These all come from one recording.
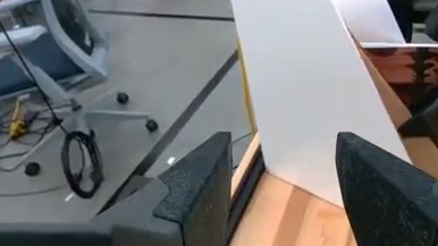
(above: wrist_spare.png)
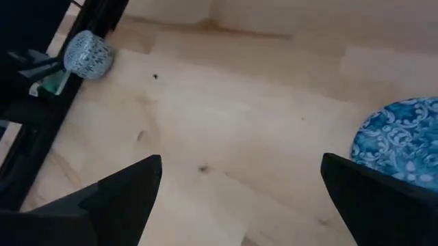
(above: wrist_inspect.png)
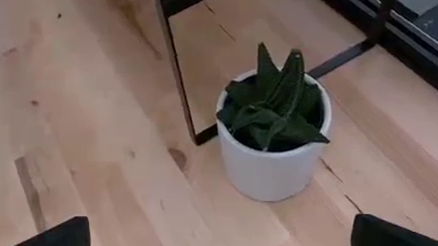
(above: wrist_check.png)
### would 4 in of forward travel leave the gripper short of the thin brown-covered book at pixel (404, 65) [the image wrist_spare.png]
yep

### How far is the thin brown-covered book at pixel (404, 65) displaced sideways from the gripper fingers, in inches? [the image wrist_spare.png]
5.5 in right

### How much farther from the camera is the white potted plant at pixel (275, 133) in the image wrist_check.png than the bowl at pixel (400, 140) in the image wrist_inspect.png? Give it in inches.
4.4 in

